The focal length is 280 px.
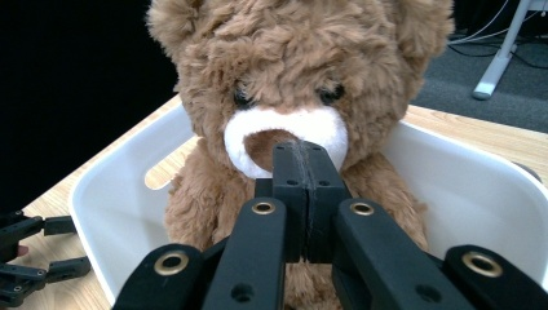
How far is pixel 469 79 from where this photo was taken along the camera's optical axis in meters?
1.390

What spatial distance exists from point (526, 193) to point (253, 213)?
0.143m

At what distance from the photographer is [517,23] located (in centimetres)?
128.2

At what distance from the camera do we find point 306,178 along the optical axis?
0.281 ft

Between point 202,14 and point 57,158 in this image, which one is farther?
point 57,158

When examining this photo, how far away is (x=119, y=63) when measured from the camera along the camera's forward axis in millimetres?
1101

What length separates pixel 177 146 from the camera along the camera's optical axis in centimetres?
26.8

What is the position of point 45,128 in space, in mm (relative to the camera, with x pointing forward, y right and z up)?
(1011, -825, 95)

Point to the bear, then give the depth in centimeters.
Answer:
(294,83), 11.7 centimeters

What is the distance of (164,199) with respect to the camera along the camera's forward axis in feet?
0.901

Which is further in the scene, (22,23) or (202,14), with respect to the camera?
(22,23)

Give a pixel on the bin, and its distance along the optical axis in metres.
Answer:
(465, 194), 0.168 metres

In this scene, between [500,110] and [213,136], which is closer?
[213,136]

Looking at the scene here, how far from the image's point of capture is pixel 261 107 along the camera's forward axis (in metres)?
0.102

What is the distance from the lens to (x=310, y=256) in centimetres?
8.4

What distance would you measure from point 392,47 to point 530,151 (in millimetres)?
305

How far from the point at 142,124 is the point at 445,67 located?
1.577 meters

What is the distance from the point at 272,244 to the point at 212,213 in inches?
6.16

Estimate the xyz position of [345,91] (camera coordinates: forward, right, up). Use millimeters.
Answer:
(120, 31, 27)
